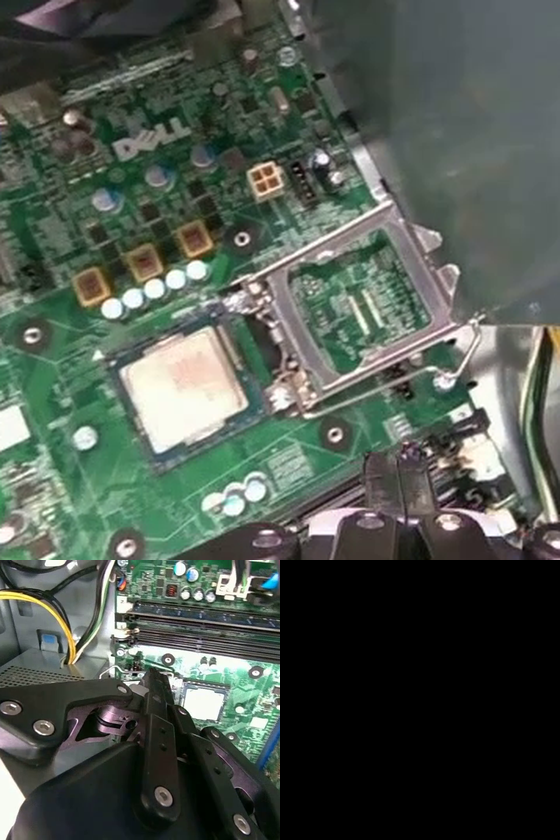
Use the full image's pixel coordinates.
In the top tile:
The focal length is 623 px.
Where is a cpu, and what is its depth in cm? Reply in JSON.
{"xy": [179, 386], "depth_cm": 20.4}
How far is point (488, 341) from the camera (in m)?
0.24
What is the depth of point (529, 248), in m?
0.15
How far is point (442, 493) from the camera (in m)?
0.21
